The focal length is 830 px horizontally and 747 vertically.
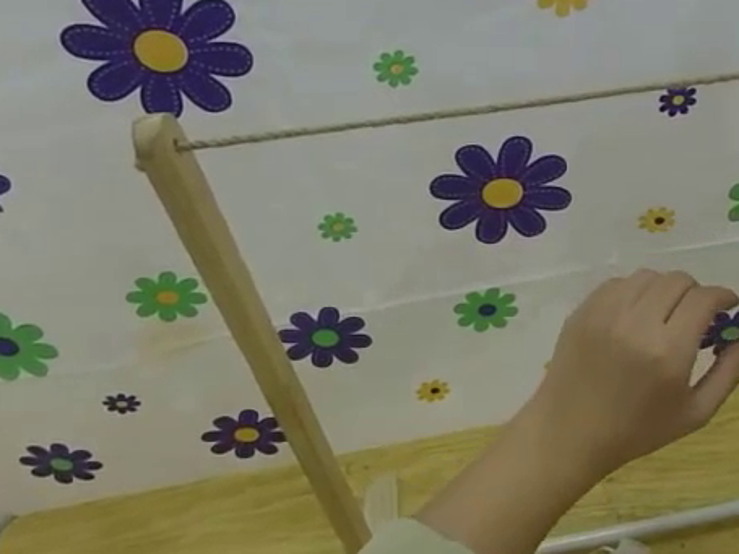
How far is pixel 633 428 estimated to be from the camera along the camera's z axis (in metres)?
0.354

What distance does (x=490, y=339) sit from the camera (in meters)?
0.692

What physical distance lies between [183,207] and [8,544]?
1.869 ft

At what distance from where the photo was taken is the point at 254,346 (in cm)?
42.1

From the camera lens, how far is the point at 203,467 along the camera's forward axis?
2.574ft

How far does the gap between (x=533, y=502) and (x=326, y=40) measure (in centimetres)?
32.4

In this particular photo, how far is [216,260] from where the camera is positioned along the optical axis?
15.36 inches

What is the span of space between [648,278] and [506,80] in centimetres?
20.4

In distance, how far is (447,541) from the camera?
0.341m

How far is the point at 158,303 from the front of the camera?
64.9cm

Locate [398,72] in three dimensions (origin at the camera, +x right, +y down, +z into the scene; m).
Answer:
(0.019, -0.141, 0.525)

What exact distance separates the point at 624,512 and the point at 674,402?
0.326m

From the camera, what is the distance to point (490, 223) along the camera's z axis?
0.604 m

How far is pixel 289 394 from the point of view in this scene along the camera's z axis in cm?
46.4

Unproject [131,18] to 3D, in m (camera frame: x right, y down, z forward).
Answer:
(-0.128, -0.159, 0.503)

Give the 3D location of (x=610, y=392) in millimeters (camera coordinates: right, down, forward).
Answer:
(106, 57, 357)
